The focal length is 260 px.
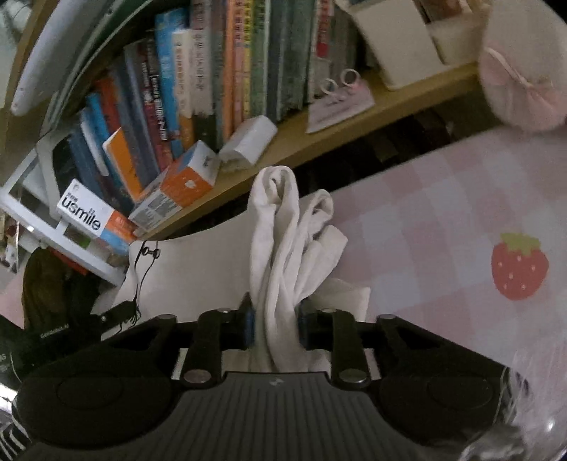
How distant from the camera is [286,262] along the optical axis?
129 millimetres

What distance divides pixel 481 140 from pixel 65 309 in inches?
30.34

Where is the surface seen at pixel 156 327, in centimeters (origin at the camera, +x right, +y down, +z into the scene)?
(-3.9, 3.0, 7.8)

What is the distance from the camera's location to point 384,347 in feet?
0.230

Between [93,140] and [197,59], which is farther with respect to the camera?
[93,140]

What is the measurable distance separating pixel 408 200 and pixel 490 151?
79 mm

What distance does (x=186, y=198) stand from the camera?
29.7 centimetres

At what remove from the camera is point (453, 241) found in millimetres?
132

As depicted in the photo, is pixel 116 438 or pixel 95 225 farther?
pixel 95 225

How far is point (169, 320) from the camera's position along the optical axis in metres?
0.084

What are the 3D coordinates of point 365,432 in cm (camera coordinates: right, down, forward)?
(1.7, 3.7, 3.7)

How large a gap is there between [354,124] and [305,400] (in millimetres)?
200

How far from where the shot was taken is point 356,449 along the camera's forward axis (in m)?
0.034

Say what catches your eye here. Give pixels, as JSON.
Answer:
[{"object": "pink plush toy", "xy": [514, 74]}]

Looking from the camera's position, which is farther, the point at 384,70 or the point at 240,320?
the point at 384,70

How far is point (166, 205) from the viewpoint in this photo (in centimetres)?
31.0

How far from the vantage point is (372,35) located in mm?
145

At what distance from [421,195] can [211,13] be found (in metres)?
0.251
